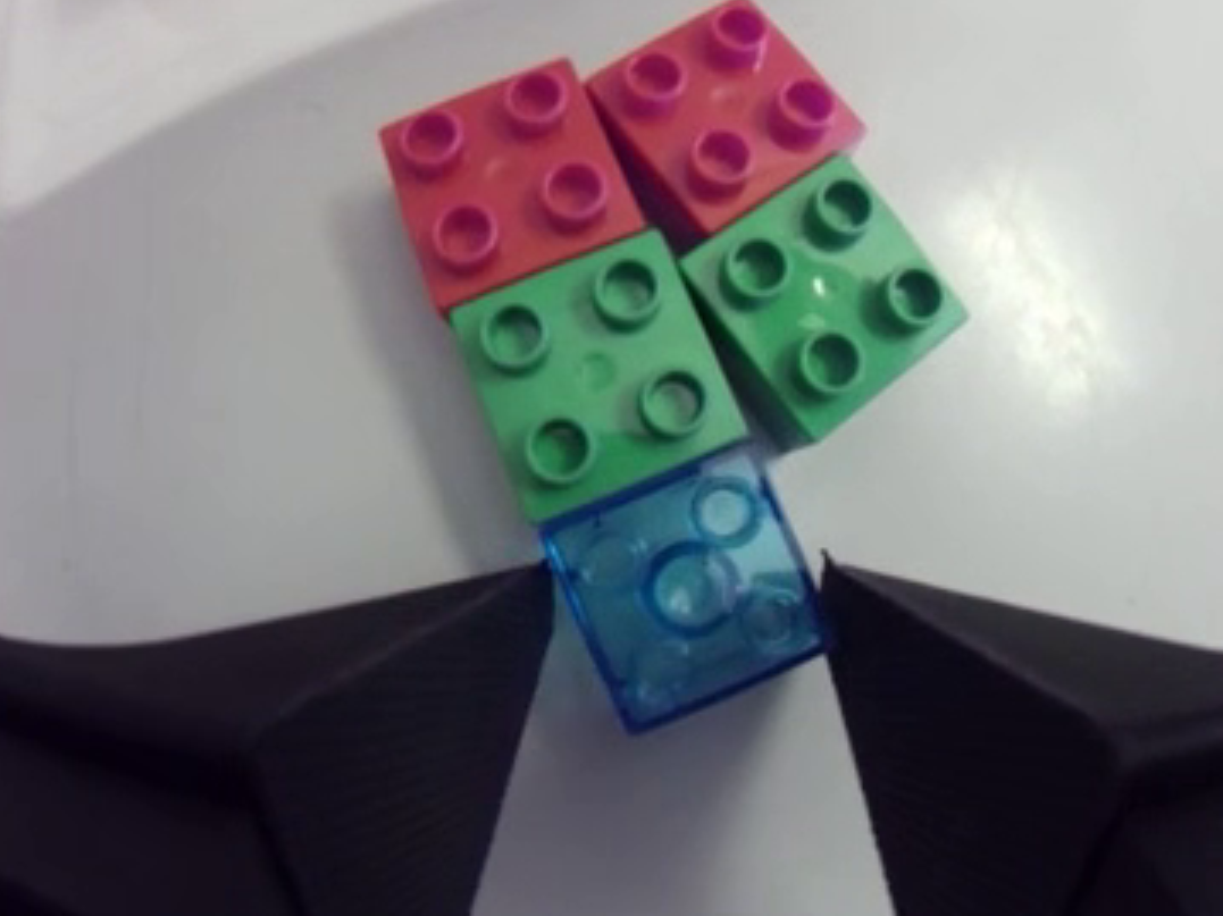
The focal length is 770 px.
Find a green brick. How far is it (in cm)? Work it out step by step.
Position in the image: (584, 338)
Edge pixels: (552, 267), (640, 481)
Size in pixels = sqrt((640 - 552)^2 + (481 - 267)^2) = 231 px
Real size: about 3.1 cm
Distance = focal length * real size / size in pixels = 770 * 3.1 / 231 = 10.3 cm
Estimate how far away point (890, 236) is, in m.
0.109
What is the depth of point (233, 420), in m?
0.115
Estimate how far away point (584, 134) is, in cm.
10.9
